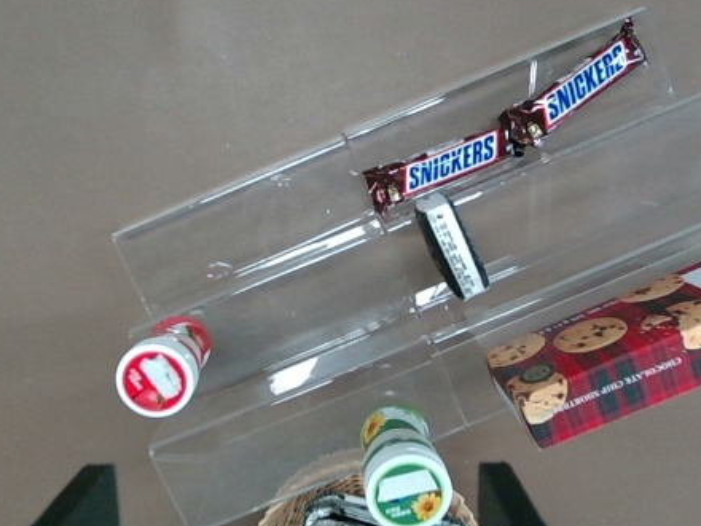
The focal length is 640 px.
What is the distance between the camera and pixel [239, 431]?

47.9cm

Quick one: depth of pixel [314, 26]?

55.2cm

I'd like the distance from the camera to pixel [201, 257].

57.5cm

